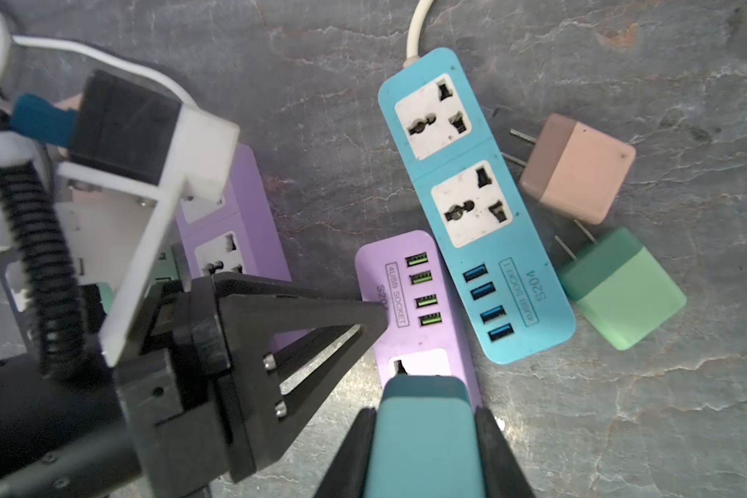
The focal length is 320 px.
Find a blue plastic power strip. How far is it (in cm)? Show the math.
Location: (498, 262)
Opposite edges: (410, 66), (537, 352)
Apparent size = √((537 − 410)² + (352 − 66)²) = 313 px
True size ≈ 15.7 cm
Depth = focal length × true size ÷ apparent size = 320 × 15.7 ÷ 313 = 16.1 cm
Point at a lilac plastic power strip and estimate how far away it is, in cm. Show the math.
Location: (421, 346)
Opposite edges: (382, 334), (458, 316)
Apparent size = √((458 − 382)² + (334 − 316)²) = 78 px
True size ≈ 4.4 cm
Depth = focal length × true size ÷ apparent size = 320 × 4.4 ÷ 78 = 18.1 cm
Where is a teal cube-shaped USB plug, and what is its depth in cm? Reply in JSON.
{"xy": [619, 288], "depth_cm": 15.8}
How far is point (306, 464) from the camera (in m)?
0.228
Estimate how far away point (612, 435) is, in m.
0.182
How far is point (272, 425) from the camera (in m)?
0.132
